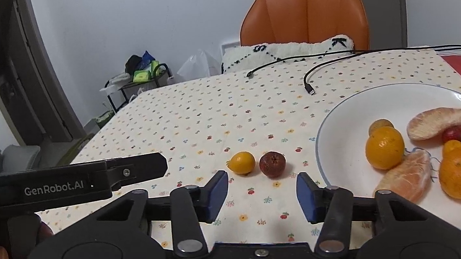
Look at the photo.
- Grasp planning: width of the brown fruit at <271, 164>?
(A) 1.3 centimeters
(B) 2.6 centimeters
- B
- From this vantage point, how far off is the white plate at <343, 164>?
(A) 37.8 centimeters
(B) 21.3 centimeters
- B
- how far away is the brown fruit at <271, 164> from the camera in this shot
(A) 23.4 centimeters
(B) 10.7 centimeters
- A
